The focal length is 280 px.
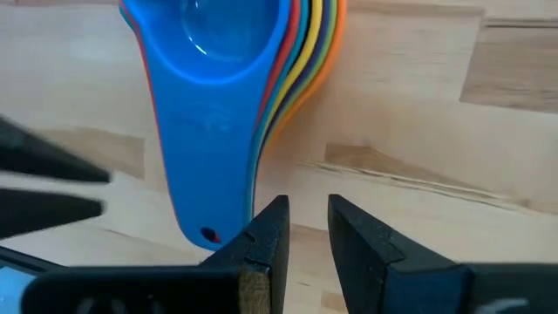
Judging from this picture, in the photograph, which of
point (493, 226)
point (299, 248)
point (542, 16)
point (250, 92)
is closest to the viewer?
point (250, 92)

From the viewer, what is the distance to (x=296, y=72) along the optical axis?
0.098 meters

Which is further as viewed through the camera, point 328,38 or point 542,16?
point 542,16

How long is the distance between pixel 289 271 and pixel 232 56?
0.491 feet

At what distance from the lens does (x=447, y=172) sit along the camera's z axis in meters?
0.153

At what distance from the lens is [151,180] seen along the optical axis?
0.672 feet

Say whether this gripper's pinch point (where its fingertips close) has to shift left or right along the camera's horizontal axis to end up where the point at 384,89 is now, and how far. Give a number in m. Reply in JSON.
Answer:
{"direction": "right", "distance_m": 0.043}

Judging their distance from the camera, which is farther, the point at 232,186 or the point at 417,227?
the point at 417,227

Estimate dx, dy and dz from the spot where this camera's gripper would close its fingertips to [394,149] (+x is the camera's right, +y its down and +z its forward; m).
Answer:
(0.051, -0.023, 0.048)

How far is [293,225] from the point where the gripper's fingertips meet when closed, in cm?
8.0

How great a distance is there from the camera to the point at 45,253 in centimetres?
25.6

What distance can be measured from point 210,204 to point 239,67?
5.5 cm

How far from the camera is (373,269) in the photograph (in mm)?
64

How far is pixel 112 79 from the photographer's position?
0.629ft

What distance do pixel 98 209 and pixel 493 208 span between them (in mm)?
202

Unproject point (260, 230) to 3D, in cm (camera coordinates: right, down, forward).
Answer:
(-0.6, 1.9, 7.4)

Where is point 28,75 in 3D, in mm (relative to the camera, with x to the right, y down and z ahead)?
(-192, -62, 210)

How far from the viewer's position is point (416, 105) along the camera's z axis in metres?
0.149

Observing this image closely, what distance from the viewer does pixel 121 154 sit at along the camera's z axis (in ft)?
0.676

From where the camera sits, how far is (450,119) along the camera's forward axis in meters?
0.146

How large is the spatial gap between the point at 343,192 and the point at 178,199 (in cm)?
9.6

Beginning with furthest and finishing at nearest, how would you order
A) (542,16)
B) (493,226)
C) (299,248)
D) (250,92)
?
(299,248) > (493,226) > (542,16) > (250,92)

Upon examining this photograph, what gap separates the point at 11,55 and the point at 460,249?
334mm

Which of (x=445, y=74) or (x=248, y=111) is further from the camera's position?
(x=445, y=74)

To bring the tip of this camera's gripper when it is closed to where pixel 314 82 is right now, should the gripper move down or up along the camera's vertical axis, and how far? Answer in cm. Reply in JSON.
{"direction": "up", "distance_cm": 4.7}

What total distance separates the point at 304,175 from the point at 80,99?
17.2 cm

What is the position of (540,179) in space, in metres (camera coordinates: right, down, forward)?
(0.131, 0.011, 0.143)
